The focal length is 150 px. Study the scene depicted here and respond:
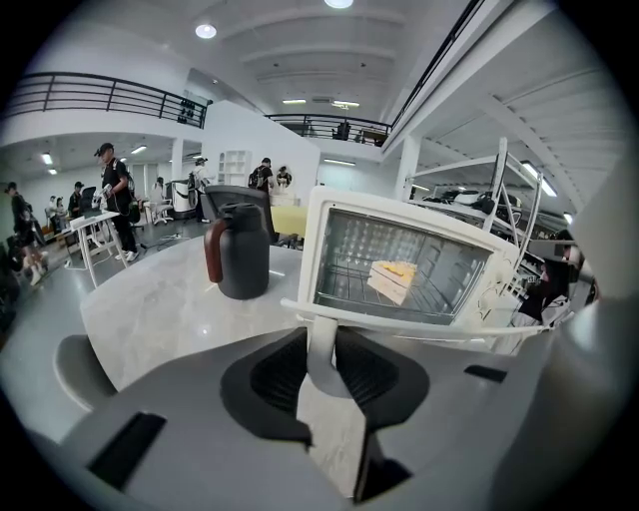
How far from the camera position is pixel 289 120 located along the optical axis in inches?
155.35

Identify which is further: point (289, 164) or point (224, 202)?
point (289, 164)

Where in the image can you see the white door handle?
[429, 325]

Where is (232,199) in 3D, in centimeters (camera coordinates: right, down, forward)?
(-48.5, -31.2, 74.6)

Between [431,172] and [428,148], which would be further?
[428,148]

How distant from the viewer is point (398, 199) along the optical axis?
2.474 metres

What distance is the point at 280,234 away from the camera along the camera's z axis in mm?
1601

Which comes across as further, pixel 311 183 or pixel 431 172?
pixel 311 183

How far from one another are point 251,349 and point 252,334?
0.239 m

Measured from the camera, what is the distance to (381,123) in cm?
365.7

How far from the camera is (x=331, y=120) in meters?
3.948

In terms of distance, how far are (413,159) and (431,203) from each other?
1.337 metres

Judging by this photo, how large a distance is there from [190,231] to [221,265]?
138.05 inches

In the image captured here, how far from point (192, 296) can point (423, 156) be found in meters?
4.583

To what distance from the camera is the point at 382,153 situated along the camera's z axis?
3911mm

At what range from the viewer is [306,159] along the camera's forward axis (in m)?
3.223

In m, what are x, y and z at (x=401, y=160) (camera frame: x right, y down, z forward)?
(1.502, -1.726, 2.279)

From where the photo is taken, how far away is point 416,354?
59 millimetres
